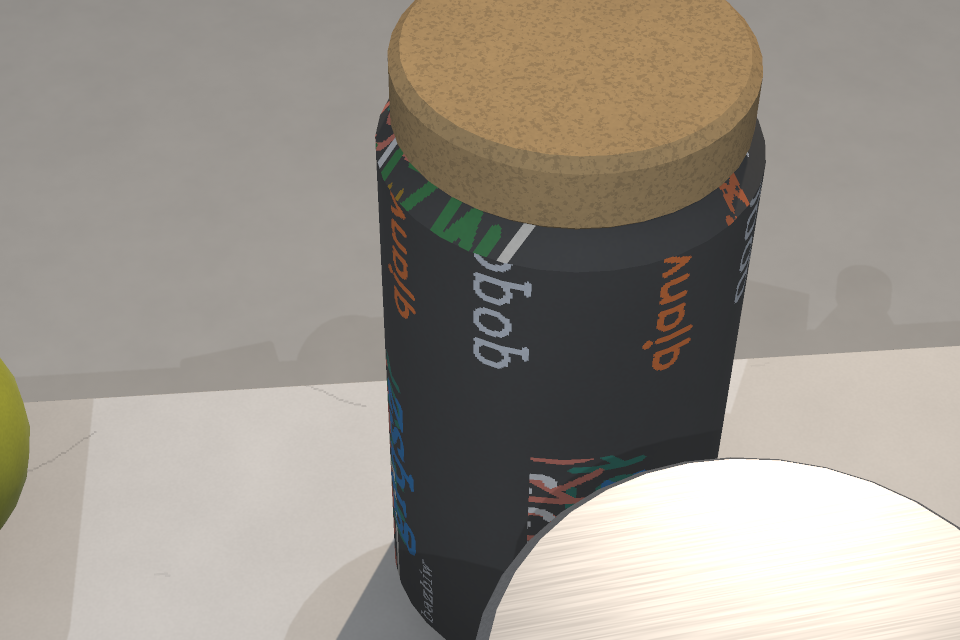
what depth is the jar at pixel [555, 264] at
(Unit: centimetres)
Answer: 26.9cm
Checking: how far is the point at [778, 122] from my camera right now? (Unit: centimetres)
Answer: 182.2cm
Checking: how far is the point at [538, 240] from my camera right now? (Unit: centimetres)
Answer: 26.9cm
Kindly provide the distance between the jar at pixel [555, 264] and the point at [621, 439]. (Unit: centimetres)
Answer: 4.5cm
